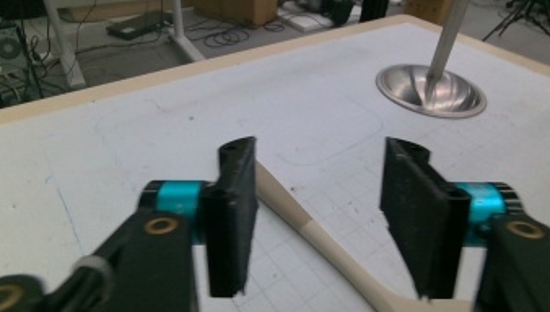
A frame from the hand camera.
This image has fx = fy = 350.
The surface at (523, 18) is how far from the camera? Report lengths in cm. Answer in JSON.
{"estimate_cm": 292}
What's the camera depth reading for the spatula at (324, 242)? Report lengths in cm. Answer in JSON.
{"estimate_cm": 28}
Which one's nearer, the surface at (106, 15) or the surface at (277, 293)? Answer in JSON.
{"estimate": "surface at (277, 293)"}
depth from camera for the surface at (279, 7)
Report lengths in cm. Answer in JSON.
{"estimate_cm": 260}
How far into the scene is the surface at (161, 52), counting from the camera? Report lengths in cm. Answer in JSON.
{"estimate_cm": 198}
the surface at (306, 203) or the surface at (69, 247) nearer to camera
Answer in JSON.
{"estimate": "surface at (69, 247)"}
How far does the spatula at (324, 242) sit from the surface at (277, 293)? Report lengths in cm. Answer in JSON.
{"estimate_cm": 6}
